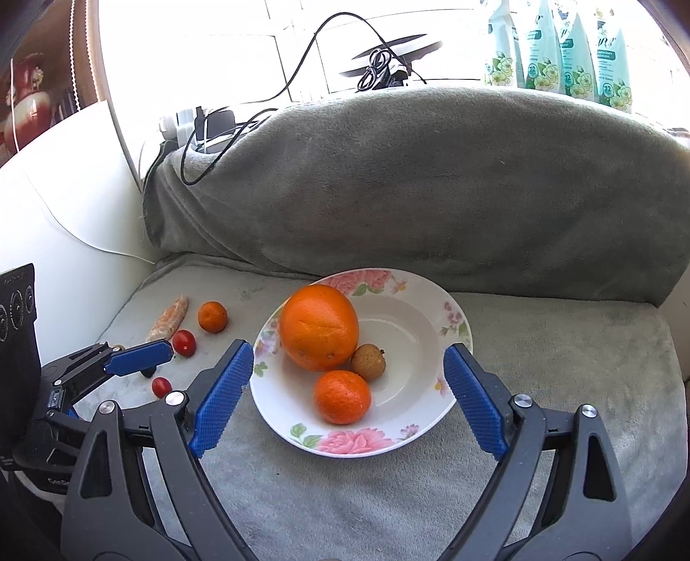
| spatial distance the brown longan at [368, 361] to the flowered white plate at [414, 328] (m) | 0.058 |
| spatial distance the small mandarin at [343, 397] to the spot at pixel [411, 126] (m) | 0.196 |
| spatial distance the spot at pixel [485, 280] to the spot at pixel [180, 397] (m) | 0.262 |
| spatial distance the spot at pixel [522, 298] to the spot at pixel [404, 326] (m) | 0.130 |
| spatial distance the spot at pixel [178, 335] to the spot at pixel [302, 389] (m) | 0.171 |
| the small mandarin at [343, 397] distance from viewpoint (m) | 0.160 |
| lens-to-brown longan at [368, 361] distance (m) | 0.188 |
